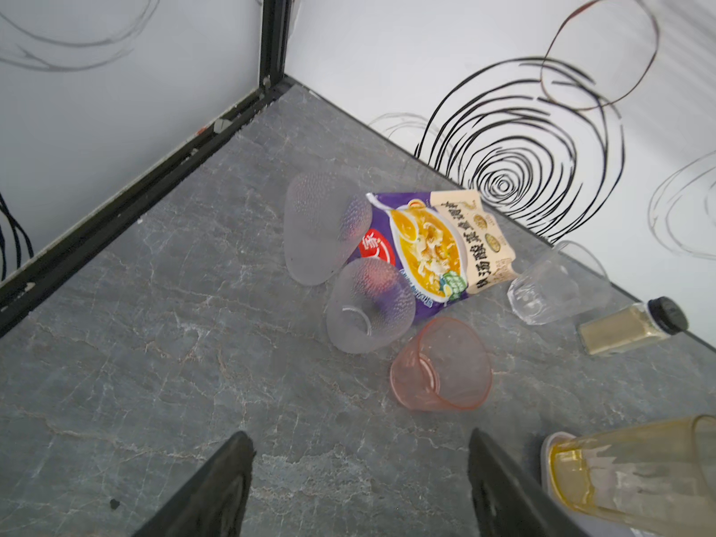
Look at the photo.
Point (x=595, y=428) has a depth from the camera of thirty-seven centimetres.
Straight-line distance, point (x=453, y=146) to point (x=287, y=271): thirty-six centimetres.
The camera sees point (x=453, y=146) at a depth of fifty-one centimetres.
The distance from the camera to point (x=556, y=470) is thirty centimetres.
The z-distance from the camera to point (x=146, y=185) is thirty-seven centimetres.
Measured from the camera, the farther of point (x=72, y=344) and point (x=287, y=271) is point (x=287, y=271).
Point (x=532, y=429) is at a depth of thirty-four centimetres.
